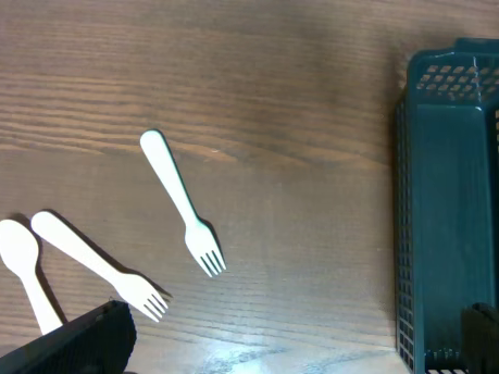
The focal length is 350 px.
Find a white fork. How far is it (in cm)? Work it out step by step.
Pixel: (199, 238)
Opposite edges: (145, 131), (217, 274)
Apparent span = √((217 − 145)² + (274 − 131)²) = 160 px
Actual span ≈ 16.2 cm
Depth = focal length × actual span / apparent span = 350 × 16.2 / 160 = 35.4 cm
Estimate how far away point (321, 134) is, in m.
0.371
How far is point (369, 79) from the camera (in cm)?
38.0
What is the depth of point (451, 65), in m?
0.308
